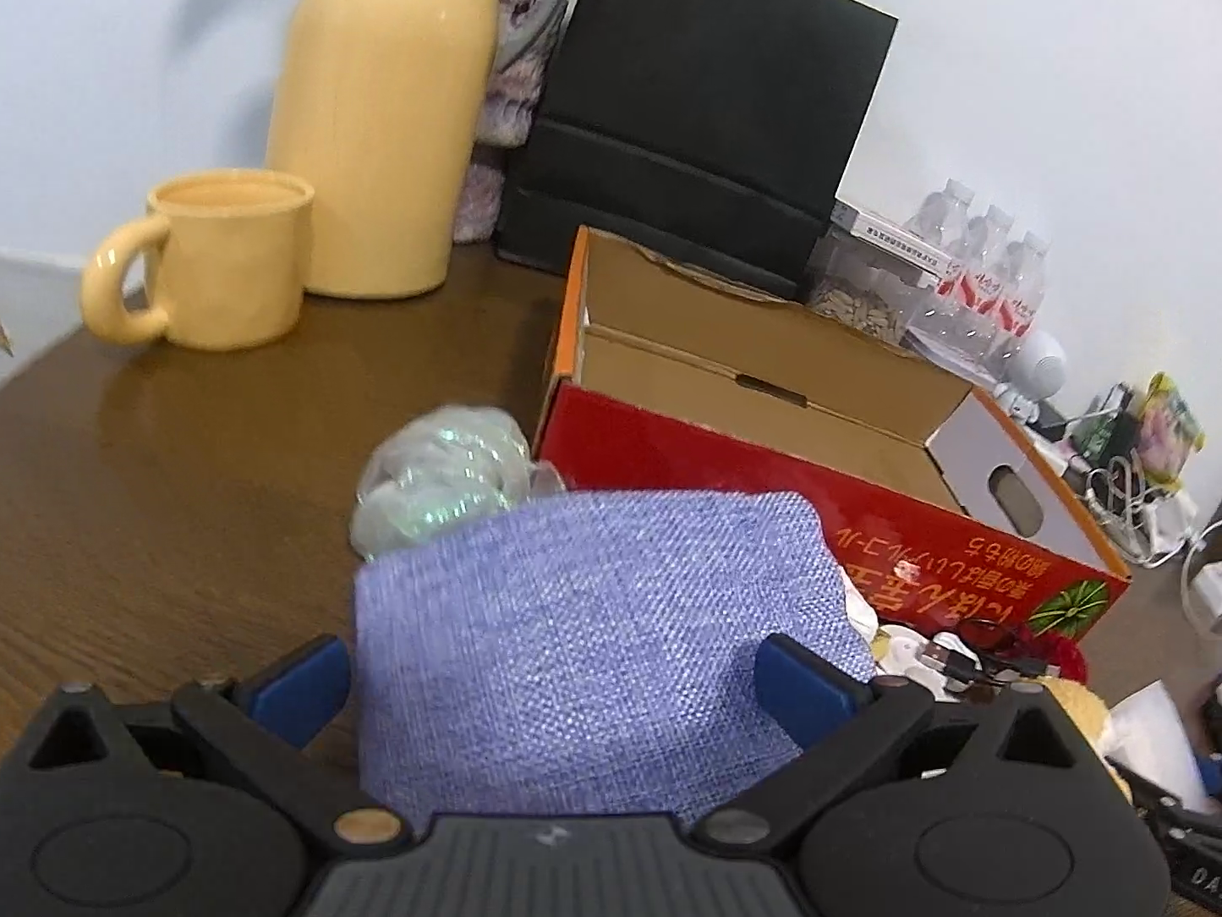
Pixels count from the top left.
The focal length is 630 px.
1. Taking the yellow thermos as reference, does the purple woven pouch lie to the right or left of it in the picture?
right
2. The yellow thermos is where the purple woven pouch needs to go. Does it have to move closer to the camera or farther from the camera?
farther
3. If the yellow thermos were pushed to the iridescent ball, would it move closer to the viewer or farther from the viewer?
closer
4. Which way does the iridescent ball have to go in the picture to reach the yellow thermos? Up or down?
up
